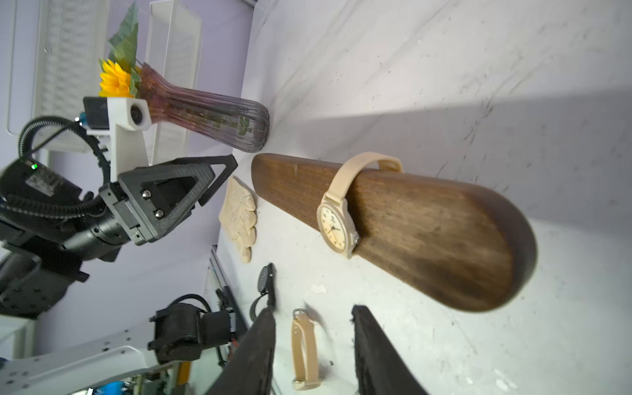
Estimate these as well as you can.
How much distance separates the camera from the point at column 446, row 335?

around 16.1 cm

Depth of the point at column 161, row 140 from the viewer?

around 48.0 cm

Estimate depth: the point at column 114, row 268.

around 60.4 cm

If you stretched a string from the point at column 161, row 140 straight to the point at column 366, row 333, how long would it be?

around 55.3 cm

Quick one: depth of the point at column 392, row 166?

around 14.0 cm

